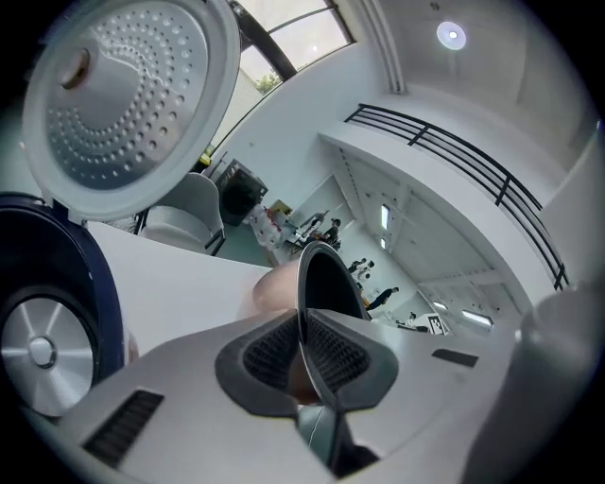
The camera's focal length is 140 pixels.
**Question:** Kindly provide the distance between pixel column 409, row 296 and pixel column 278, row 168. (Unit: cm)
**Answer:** 730.7 centimetres

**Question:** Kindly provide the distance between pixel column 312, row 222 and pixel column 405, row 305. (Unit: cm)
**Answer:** 565.8 centimetres

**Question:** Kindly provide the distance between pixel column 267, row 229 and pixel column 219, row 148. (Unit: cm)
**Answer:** 198.7 centimetres

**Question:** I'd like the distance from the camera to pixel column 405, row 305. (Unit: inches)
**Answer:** 213.3 inches

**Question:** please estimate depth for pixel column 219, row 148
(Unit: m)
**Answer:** 2.408 metres

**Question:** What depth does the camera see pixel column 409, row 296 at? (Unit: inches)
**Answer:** 214.0 inches

